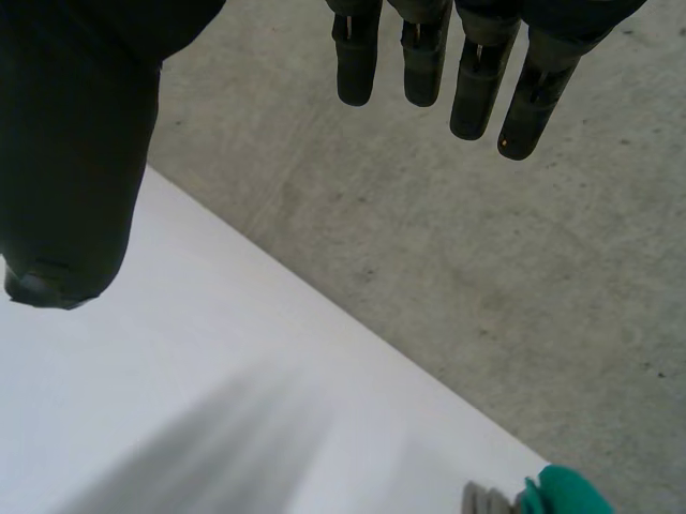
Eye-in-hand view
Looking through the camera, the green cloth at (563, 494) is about 33.5 centimetres away.
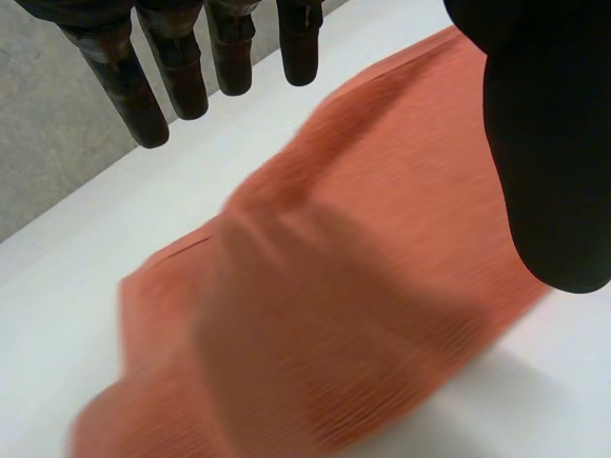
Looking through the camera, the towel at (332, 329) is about 19.0 centimetres away.
